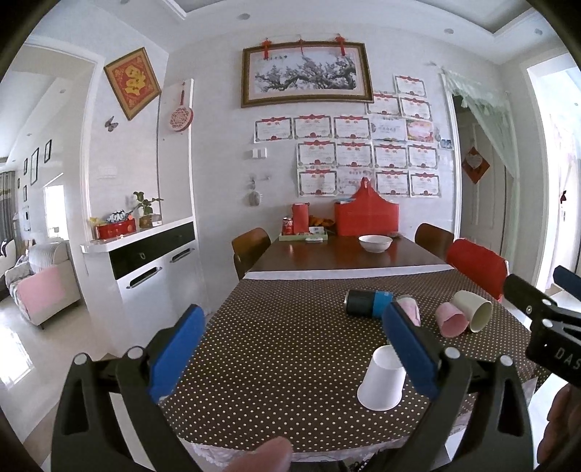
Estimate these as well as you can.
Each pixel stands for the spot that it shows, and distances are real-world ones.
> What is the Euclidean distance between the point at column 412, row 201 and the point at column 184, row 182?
roughly 1.78 meters
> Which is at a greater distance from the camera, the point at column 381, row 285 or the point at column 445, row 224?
the point at column 445, row 224
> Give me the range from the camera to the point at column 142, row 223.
roughly 1.20 meters
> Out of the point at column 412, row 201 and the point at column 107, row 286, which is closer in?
the point at column 107, row 286
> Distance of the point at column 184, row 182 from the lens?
roughly 1.60 meters
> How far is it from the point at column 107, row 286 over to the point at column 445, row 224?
roughly 2.34 meters
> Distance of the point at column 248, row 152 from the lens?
roughly 1.53 meters
